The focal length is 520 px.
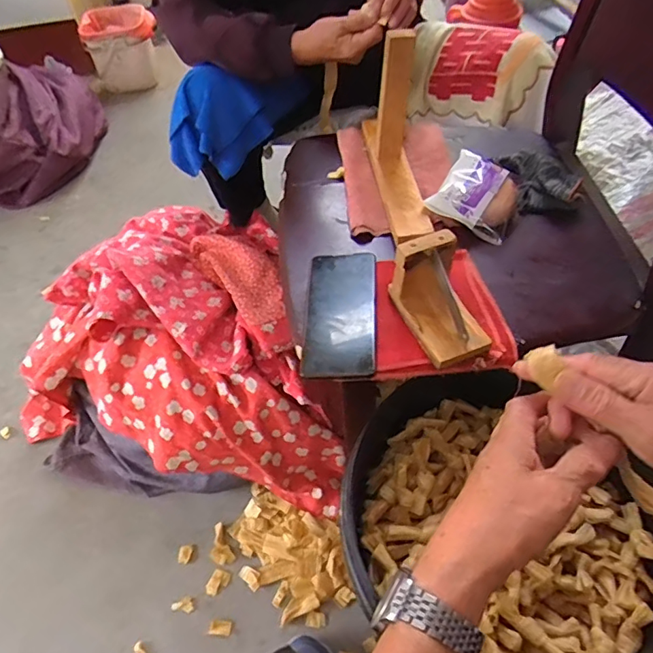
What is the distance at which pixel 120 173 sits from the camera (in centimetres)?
147.1

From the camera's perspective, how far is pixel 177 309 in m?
0.781

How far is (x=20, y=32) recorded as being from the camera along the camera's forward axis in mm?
1720

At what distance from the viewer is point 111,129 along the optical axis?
163.5cm

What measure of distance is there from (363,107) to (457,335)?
2.187ft

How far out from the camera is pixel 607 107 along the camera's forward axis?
1059 mm

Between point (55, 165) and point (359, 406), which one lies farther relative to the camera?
point (55, 165)

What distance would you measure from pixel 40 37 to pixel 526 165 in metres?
1.755

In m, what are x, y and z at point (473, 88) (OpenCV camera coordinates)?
(0.257, -0.418, 0.910)

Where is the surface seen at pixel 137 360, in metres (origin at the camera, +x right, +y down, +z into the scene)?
(-0.288, 0.051, 0.793)

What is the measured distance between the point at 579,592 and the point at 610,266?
0.353 meters

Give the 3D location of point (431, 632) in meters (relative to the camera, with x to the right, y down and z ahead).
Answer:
(0.056, 0.164, 0.278)

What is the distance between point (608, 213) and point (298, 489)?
2.026 ft

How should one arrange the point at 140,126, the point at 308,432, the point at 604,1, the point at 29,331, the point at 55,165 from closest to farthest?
the point at 604,1 < the point at 308,432 < the point at 29,331 < the point at 55,165 < the point at 140,126

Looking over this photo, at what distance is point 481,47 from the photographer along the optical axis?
2.856 feet

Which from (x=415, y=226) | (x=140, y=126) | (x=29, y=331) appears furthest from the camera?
(x=140, y=126)

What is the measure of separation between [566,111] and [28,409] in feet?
3.524

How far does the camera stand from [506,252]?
2.053 ft

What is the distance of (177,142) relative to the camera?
0.839 m

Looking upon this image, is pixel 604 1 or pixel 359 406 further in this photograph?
pixel 359 406

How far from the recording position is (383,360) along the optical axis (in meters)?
0.528

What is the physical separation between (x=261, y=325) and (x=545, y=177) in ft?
1.440

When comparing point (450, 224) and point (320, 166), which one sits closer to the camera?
point (450, 224)
